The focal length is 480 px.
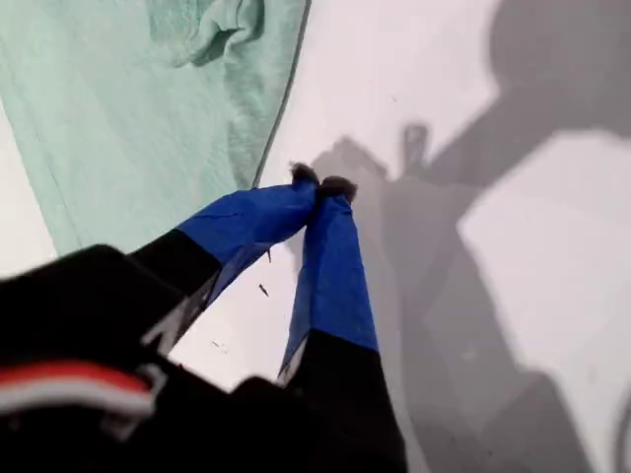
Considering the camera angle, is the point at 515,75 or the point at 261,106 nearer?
the point at 515,75

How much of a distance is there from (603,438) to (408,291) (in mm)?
77

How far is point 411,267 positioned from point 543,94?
0.074 metres

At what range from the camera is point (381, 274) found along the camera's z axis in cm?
19.3

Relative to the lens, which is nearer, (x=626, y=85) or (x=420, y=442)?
(x=626, y=85)

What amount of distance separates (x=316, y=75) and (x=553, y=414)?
14.8cm

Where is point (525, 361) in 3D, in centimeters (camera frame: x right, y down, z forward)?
(7.2, 4.2, 16.4)

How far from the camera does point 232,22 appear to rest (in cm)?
19.8

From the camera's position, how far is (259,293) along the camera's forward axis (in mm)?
252

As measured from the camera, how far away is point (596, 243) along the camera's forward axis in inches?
5.56

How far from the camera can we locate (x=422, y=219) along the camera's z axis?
0.577 ft

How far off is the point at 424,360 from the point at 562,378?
0.049 meters

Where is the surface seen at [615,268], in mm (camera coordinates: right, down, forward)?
(87, 9, 140)

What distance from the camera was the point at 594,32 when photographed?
0.129 metres

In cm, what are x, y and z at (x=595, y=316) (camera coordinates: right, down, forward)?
(8.5, 2.4, 14.7)

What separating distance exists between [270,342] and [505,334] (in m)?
0.127

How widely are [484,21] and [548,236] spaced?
6.8 centimetres

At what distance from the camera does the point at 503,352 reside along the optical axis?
169 mm

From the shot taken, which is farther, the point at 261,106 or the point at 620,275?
the point at 261,106

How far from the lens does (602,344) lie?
148 mm

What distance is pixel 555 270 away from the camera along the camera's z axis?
0.151 metres
